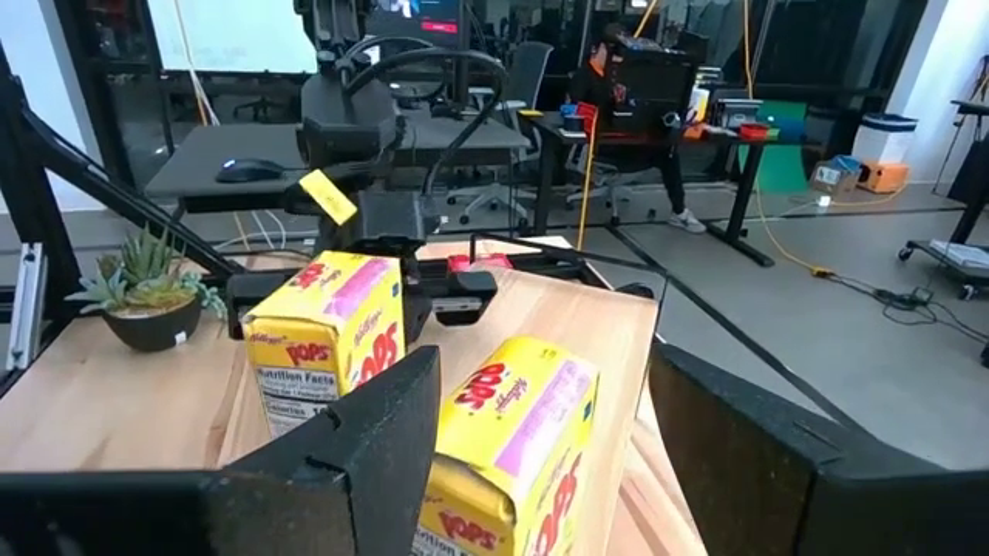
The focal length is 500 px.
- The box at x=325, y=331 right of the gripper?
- No
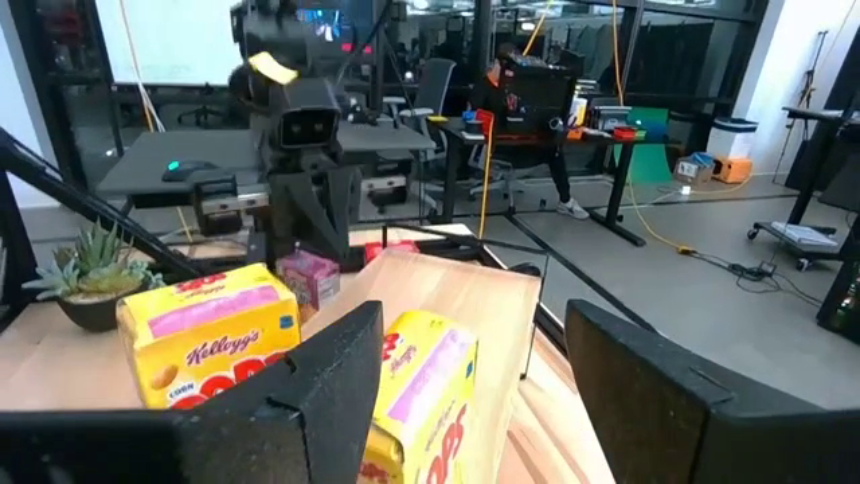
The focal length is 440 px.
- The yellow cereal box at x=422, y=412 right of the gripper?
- No
